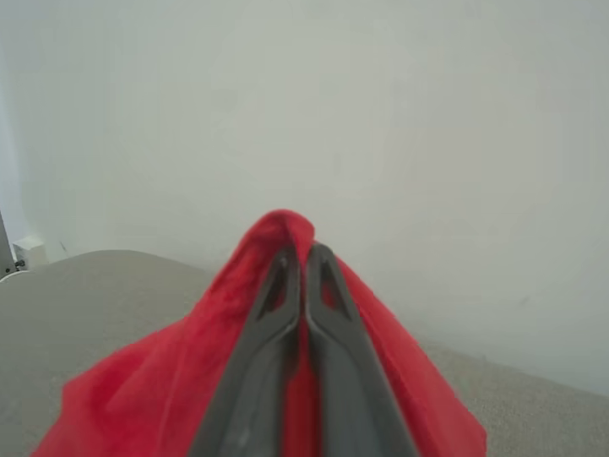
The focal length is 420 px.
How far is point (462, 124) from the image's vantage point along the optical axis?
482 mm

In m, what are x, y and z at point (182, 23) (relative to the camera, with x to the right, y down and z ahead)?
(-0.187, -0.316, 0.655)

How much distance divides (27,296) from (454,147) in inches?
20.01

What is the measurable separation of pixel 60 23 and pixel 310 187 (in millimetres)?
598

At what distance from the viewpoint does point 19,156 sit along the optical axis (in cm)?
98.4

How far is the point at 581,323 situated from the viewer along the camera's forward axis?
46.2 centimetres

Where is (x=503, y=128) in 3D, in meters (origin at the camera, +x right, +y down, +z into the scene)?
(0.223, -0.112, 0.459)

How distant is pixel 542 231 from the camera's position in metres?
0.46

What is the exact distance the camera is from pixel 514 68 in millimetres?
438

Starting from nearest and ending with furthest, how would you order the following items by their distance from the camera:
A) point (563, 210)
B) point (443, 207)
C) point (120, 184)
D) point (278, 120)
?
point (563, 210), point (443, 207), point (278, 120), point (120, 184)

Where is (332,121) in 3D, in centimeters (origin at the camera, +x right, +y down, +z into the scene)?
(3.8, -14.6, 57.0)

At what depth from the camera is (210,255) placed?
75.5 centimetres

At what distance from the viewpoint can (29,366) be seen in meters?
0.34

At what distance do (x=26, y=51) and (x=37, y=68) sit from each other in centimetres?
4.6

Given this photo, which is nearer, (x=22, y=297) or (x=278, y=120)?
(x=22, y=297)

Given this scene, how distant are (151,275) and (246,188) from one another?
232 millimetres

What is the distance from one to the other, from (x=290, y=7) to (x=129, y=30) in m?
0.32

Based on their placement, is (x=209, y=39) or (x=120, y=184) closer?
(x=209, y=39)

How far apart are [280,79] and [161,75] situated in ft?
0.78

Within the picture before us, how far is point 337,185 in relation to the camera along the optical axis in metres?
0.59

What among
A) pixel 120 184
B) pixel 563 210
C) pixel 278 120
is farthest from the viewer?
pixel 120 184

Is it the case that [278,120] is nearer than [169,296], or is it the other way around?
[169,296]

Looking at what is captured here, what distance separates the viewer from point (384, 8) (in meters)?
0.49
